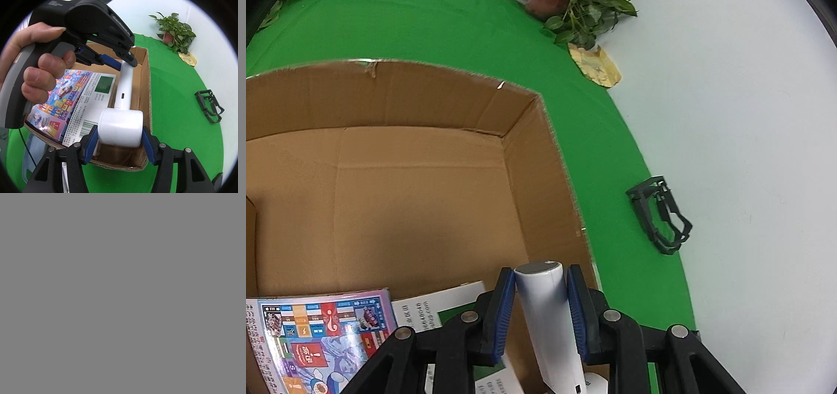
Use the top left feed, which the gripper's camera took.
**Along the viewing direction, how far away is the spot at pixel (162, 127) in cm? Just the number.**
19.7

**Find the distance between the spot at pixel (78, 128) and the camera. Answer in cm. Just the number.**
13.6

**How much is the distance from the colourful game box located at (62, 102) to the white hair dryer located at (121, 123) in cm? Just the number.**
12.9

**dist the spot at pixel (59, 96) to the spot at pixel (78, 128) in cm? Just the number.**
9.0

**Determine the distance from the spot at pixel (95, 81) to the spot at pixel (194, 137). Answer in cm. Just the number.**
30.4

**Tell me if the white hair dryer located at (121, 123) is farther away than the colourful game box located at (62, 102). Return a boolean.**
False

